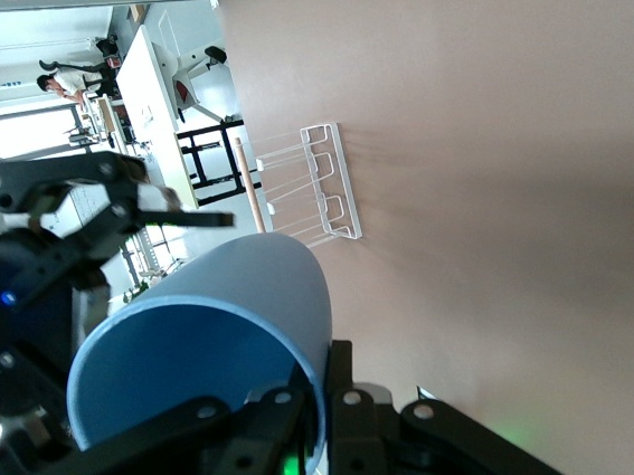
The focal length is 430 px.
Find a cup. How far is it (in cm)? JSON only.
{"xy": [210, 319], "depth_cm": 20.0}
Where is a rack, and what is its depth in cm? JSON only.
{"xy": [317, 183], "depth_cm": 92.1}
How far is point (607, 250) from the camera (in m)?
0.432
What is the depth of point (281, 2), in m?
0.828
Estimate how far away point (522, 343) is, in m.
0.567
